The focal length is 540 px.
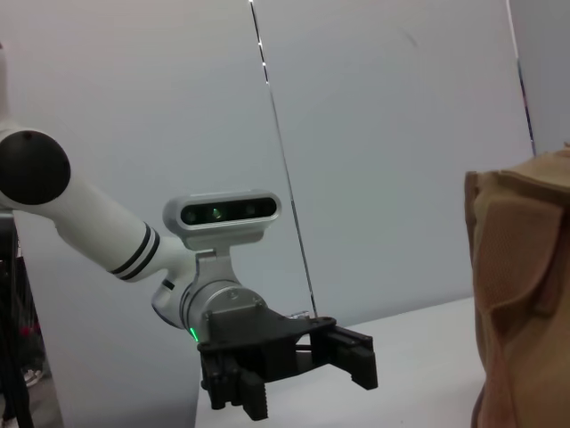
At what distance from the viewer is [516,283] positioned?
29.8 cm

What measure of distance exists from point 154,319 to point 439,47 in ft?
2.018

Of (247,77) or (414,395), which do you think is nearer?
(414,395)

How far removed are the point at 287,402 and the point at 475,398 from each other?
198 mm

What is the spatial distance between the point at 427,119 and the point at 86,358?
0.642 m

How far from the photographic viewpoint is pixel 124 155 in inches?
32.30

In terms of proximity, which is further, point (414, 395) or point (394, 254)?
point (394, 254)

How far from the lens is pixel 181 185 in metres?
0.835

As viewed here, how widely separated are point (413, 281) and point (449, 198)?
0.484ft

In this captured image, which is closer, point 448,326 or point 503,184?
point 503,184

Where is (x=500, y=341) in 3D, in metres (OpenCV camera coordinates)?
(0.115, 0.069, 0.298)

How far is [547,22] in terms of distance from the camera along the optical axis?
80.4 cm

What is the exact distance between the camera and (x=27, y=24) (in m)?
0.792

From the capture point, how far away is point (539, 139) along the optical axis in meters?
0.876

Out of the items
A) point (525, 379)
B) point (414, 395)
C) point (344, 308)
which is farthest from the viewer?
point (344, 308)

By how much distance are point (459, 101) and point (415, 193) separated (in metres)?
0.163

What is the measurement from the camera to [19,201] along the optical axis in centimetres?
47.2

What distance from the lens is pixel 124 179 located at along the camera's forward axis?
823mm

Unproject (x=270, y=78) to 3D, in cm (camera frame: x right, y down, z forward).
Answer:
(-3.2, -21.3, 84.0)

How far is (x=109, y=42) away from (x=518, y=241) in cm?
69.8

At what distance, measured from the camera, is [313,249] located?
868 mm

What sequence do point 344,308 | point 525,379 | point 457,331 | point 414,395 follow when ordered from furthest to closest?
point 344,308 > point 457,331 > point 414,395 > point 525,379

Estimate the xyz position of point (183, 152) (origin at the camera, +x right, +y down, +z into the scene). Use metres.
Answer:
(-0.166, -0.096, 0.831)
